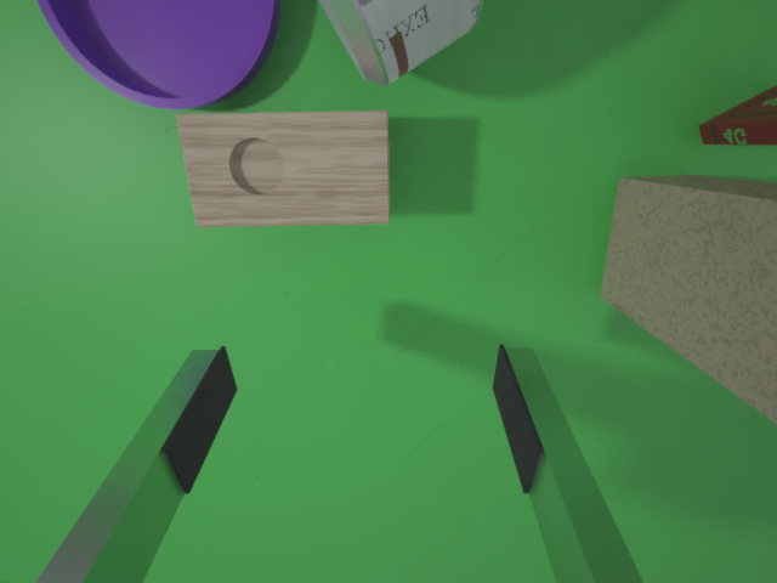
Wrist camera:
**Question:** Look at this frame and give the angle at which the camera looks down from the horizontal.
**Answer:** 70°

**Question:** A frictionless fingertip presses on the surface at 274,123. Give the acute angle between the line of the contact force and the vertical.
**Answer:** 0°

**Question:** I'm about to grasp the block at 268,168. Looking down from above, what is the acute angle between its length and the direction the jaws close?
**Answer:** 0°

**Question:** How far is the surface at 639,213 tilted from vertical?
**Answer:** 0°

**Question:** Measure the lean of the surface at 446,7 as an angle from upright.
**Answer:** 24°

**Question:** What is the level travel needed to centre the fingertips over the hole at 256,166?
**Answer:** 6.7 centimeters

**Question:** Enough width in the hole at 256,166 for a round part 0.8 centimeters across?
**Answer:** yes

